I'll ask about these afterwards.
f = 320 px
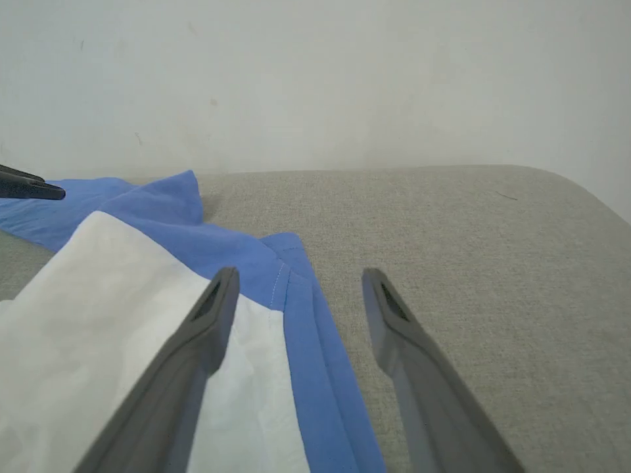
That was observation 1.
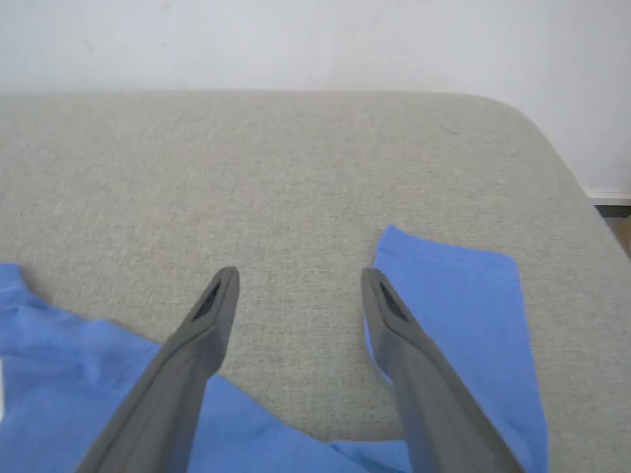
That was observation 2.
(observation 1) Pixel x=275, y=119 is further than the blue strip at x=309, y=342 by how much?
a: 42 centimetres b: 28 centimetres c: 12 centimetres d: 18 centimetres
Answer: b: 28 centimetres
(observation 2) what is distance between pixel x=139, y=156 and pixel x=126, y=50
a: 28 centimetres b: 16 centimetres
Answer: a: 28 centimetres
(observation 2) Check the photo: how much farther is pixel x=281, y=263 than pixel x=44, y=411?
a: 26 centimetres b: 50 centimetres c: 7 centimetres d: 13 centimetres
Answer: c: 7 centimetres
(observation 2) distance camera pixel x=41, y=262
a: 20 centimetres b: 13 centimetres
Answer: a: 20 centimetres
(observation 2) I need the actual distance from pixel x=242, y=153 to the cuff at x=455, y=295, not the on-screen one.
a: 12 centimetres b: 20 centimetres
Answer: b: 20 centimetres
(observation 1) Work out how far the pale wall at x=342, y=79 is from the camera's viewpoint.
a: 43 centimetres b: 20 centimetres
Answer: a: 43 centimetres
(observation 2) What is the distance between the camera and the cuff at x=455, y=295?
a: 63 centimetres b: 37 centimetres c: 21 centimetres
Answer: c: 21 centimetres
